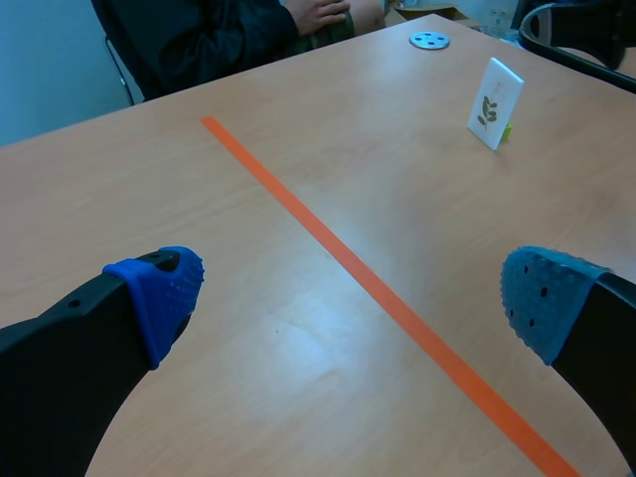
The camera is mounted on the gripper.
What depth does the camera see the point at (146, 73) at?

76.6 centimetres.

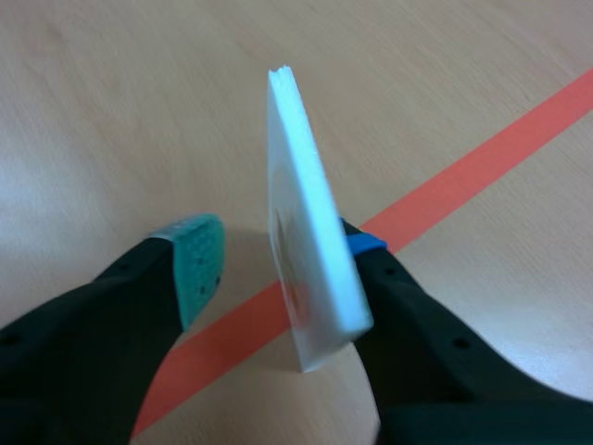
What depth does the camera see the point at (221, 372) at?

15.3 centimetres.

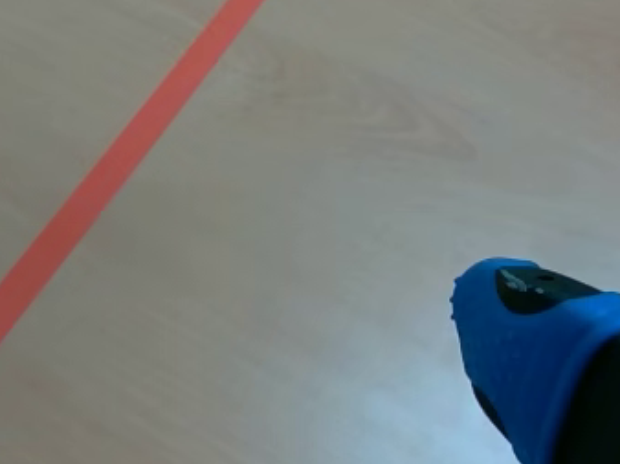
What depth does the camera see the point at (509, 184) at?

39.2 centimetres.

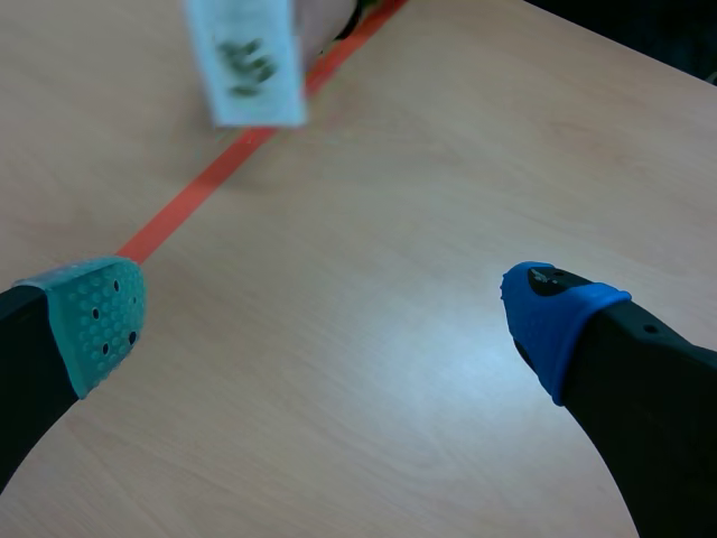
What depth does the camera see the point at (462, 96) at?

44.0 centimetres.

